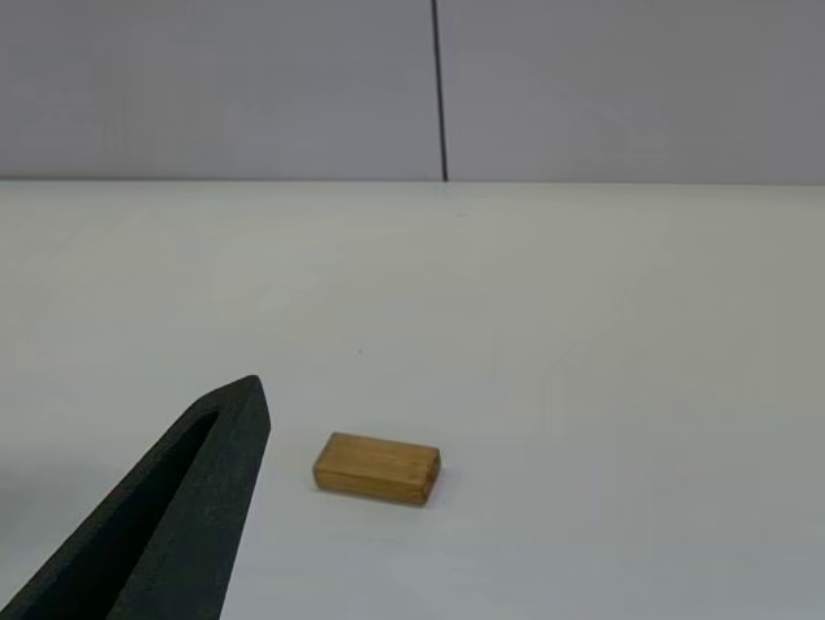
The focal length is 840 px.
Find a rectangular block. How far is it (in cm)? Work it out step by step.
Pixel: (367, 466)
Endpoints: (317, 459), (434, 477)
Size in the image = √((434 - 317)² + (477 - 459)²) = 118 px
Actual size ≈ 6.0 cm
Distance = focal length · actual size / size in the image = 840 · 6.0 / 118 = 42.7 cm
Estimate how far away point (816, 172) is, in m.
0.673
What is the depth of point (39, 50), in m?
0.639
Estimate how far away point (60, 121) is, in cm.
67.5
